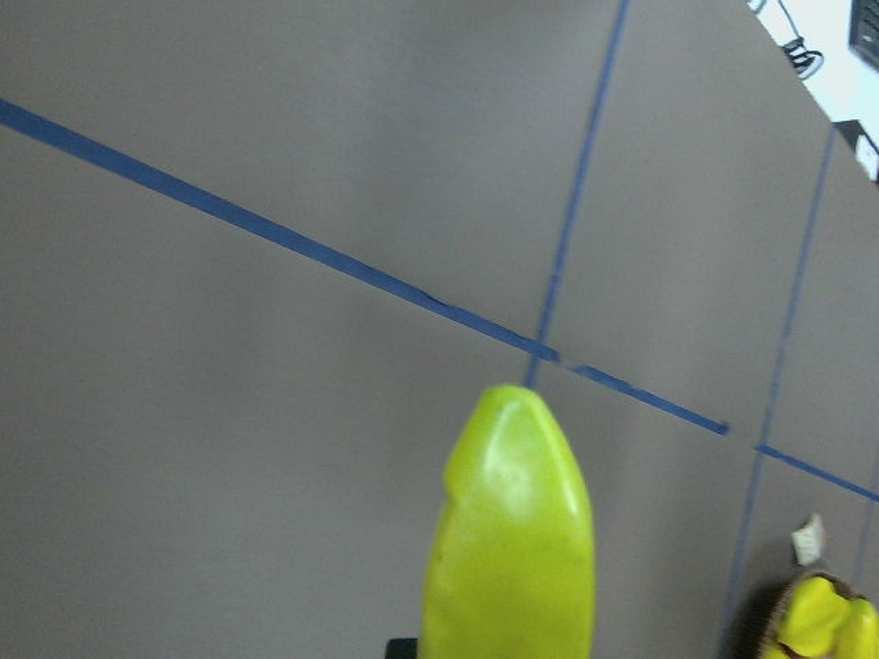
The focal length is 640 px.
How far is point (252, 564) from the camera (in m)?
0.352
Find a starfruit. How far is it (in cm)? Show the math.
Pixel: (511, 570)
Edge pixels: (438, 522), (591, 522)
Span in the image = 591 - 438 = 153 px
Actual span ~ 3.5 cm
Distance from the camera = focal length * actual span / span in the image = 640 * 3.5 / 153 = 14.6 cm
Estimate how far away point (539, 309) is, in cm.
47.4
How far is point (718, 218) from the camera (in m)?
0.620
